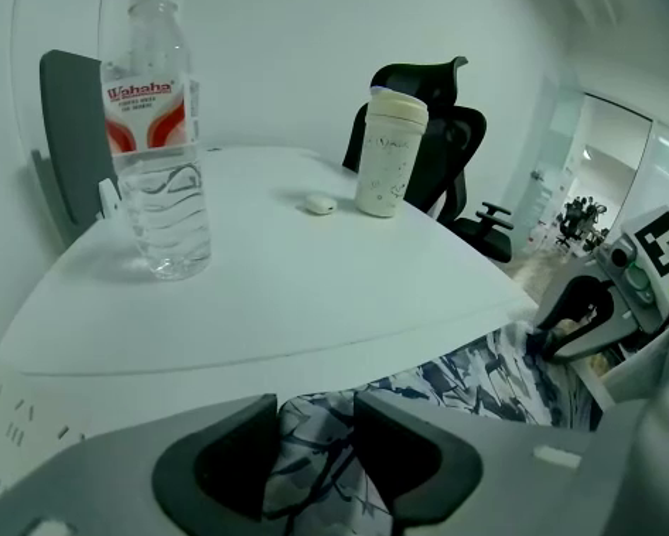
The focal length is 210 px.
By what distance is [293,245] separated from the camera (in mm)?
228

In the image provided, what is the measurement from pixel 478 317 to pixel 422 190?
0.423 m

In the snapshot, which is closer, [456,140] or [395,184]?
[395,184]

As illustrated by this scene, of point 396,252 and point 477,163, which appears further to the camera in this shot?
point 477,163

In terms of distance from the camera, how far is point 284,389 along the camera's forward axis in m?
0.103

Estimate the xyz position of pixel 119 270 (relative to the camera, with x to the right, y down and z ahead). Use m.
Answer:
(-0.203, -0.003, 0.146)

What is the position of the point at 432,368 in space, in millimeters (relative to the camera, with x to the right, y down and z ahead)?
(68, 67, 131)

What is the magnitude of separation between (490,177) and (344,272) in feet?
7.500

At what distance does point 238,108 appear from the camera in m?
0.831

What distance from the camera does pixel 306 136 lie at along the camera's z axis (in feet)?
3.499

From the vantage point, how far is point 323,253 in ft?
0.735

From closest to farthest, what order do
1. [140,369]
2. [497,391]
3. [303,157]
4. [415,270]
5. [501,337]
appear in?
[140,369]
[497,391]
[501,337]
[415,270]
[303,157]

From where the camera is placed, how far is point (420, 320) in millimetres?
169

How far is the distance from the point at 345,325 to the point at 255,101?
45.48 inches

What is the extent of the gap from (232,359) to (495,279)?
12.66 inches

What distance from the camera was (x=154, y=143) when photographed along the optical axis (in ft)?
0.311

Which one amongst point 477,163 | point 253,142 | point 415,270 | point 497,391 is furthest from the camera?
point 477,163

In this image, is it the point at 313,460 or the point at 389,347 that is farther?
the point at 389,347

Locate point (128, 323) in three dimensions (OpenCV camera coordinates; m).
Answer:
(-0.147, 0.036, 0.109)

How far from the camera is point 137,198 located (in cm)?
10.8

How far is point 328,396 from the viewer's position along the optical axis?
104 millimetres

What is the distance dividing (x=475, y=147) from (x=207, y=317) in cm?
58.0

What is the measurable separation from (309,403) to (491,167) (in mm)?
2374
